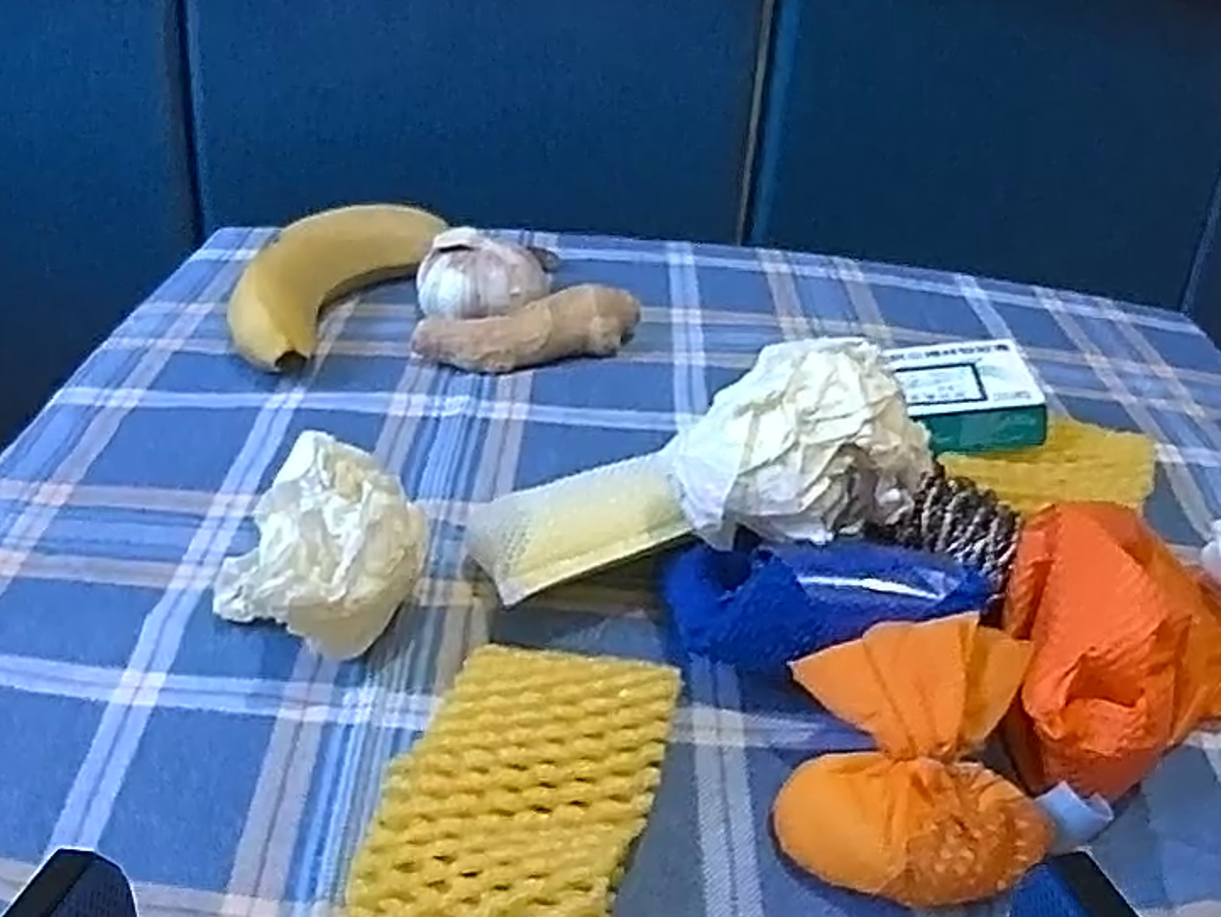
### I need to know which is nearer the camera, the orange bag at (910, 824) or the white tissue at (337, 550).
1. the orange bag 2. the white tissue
1. the orange bag

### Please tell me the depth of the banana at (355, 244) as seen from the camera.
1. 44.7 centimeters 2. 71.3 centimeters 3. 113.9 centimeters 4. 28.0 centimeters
1. 44.7 centimeters

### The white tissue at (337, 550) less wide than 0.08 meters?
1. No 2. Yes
2. Yes

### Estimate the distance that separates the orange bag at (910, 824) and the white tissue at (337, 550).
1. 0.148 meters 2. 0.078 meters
1. 0.148 meters

